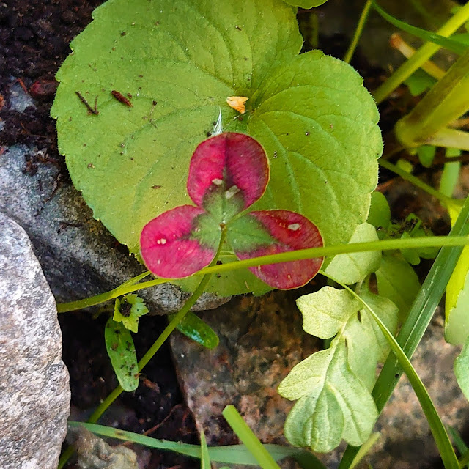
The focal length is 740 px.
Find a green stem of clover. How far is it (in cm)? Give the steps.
Location: (154, 345)
Edges: (58, 468), (225, 226)
Size in the image = sqrt((225 - 58)**2 + (468 - 226)**2) = 294 px
Physical size ~ 4.7 cm
Depth = focal length * physical size / size in the image = 740 * 4.7 / 294 = 11.8 cm
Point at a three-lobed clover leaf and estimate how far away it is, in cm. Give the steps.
Location: (220, 211)
Edges: (156, 217), (322, 237)
Size in the image = sqrt((322 - 156)**2 + (237 - 217)**2) = 167 px
Physical size ~ 2.3 cm
Depth = focal length * physical size / size in the image = 740 * 2.3 / 167 = 10.2 cm
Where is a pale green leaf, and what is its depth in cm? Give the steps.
Location: (327, 403)
Edges: (318, 352), (335, 445)
Size in the image = sqrt((335 - 318)**2 + (445 - 352)**2) = 95 px
Physical size ~ 1.5 cm
Depth = focal length * physical size / size in the image = 740 * 1.5 / 95 = 11.7 cm
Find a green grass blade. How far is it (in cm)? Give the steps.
Location: (213, 452)
Edges: (68, 423), (325, 467)
Size in the image = sqrt((325 - 68)**2 + (467 - 423)**2) = 261 px
Physical size ~ 4.7 cm
Depth = focal length * physical size / size in the image = 740 * 4.7 / 261 = 13.3 cm
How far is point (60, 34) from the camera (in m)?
0.130
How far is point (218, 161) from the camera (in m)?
0.099
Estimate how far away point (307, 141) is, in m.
0.119
